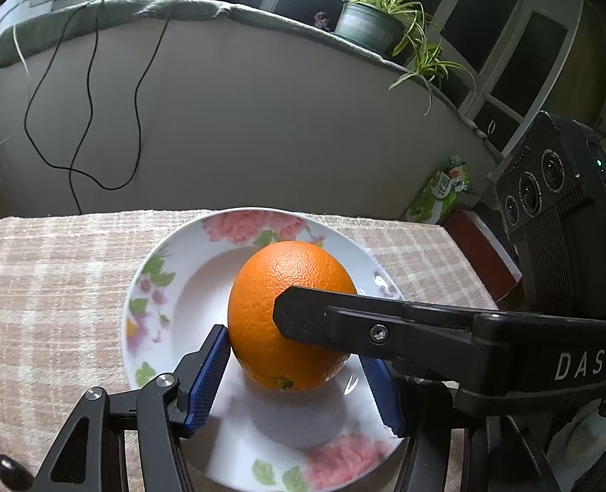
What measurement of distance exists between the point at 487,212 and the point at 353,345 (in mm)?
1109

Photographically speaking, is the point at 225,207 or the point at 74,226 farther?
the point at 225,207

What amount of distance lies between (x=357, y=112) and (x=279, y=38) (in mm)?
236

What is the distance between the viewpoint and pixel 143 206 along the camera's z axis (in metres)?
0.469

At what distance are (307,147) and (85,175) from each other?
0.452 meters

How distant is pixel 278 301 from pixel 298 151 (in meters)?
0.490

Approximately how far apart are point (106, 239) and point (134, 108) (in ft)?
0.991

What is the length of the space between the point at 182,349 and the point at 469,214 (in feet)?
2.930

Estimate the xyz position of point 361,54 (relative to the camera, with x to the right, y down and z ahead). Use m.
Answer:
(0.115, -0.370, 0.391)

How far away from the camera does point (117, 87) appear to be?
0.267 meters

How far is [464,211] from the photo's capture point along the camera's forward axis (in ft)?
2.373

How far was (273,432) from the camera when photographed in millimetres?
105

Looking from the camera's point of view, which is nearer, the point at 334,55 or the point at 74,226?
the point at 74,226

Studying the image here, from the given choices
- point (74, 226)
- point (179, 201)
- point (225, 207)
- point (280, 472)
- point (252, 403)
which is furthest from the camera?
point (225, 207)

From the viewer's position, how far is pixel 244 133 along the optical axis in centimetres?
44.9

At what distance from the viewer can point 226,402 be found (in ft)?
0.361

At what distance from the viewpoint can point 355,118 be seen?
1.665ft

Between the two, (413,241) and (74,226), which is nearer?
(74,226)

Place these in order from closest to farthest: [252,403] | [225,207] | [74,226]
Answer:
[252,403]
[74,226]
[225,207]

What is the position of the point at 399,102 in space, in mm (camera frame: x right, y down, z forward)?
(225, -334, 506)

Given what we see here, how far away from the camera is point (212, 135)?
426mm

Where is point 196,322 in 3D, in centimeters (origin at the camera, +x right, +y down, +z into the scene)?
(-6.0, 4.2, 13.3)

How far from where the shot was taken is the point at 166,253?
13.2cm
